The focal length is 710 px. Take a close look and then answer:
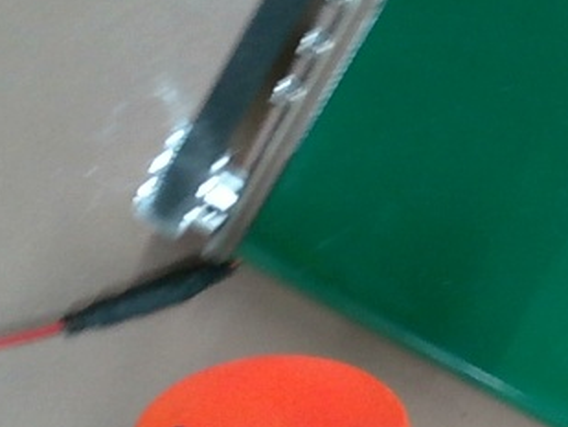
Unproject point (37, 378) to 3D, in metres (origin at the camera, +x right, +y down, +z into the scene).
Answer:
(-0.086, 0.058, 0.250)

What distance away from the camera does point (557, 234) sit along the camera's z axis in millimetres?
191

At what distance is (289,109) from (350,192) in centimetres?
2.6

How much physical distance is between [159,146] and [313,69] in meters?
0.078

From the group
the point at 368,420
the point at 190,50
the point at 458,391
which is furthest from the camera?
the point at 458,391

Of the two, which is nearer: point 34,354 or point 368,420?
point 368,420

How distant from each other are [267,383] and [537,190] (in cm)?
10.4

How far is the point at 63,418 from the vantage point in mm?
253

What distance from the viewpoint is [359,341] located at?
262mm

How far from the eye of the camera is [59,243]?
0.805ft

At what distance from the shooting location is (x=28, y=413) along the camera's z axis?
0.825 feet

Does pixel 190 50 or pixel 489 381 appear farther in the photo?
pixel 190 50

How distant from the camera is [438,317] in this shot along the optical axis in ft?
0.631

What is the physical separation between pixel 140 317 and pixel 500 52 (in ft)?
0.486

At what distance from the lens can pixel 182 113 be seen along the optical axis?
0.244 meters

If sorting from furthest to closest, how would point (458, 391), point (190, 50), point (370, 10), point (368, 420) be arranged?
point (458, 391) > point (190, 50) > point (370, 10) > point (368, 420)

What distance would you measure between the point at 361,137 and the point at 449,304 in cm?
5.2

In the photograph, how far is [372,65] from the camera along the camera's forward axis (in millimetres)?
179

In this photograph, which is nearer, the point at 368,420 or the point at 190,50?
the point at 368,420

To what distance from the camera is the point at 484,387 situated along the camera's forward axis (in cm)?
20.0

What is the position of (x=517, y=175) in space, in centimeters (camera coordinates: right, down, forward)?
(6.2, -1.0, 18.7)

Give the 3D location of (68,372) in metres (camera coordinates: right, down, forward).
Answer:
(-0.075, 0.056, 0.251)

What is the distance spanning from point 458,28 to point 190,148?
2.88 inches
